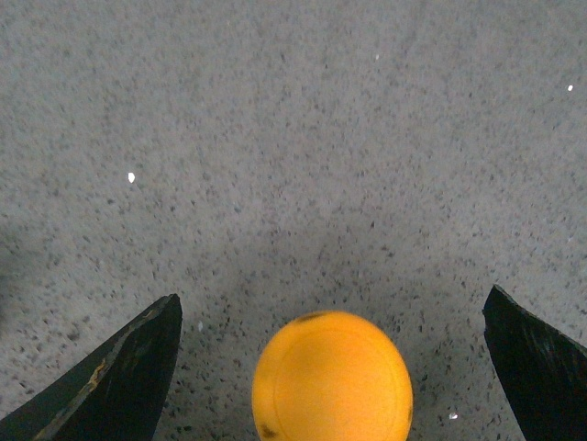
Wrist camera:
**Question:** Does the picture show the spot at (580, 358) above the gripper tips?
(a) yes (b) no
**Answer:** b

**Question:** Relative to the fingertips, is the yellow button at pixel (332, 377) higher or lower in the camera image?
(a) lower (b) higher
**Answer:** a

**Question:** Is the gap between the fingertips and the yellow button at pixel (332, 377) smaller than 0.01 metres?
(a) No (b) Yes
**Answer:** a

